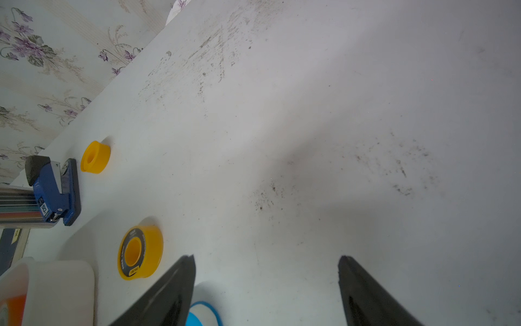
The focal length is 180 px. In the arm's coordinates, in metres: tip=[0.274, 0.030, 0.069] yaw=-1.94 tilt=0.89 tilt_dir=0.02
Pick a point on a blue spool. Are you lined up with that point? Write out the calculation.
Blue spool: pixel (204, 314)
Going straight down, the gripper lands at: (297, 253)
Error right in the image ≈ -0.081 m
Error up in the image ≈ -0.048 m
Image right, in the arm's axes = (cos(yaw), sin(yaw)) = (cos(-1.94), sin(-1.94)) = (-0.361, -0.933)
Image up, in the arm's axes = (-sin(yaw), cos(yaw)) = (0.933, -0.361)
Move = error right · image right + error up · image up = -0.081 · (-0.361, -0.933) + (-0.048) · (0.933, -0.361) = (-0.016, 0.093) m
New position = tip + move = (0.274, 0.030) + (-0.016, 0.093) = (0.258, 0.123) m
Distance to move = √((-0.016)² + 0.093²) = 0.094 m
Lined up (within 0.02 m)? 0.094 ≥ 0.02, so no
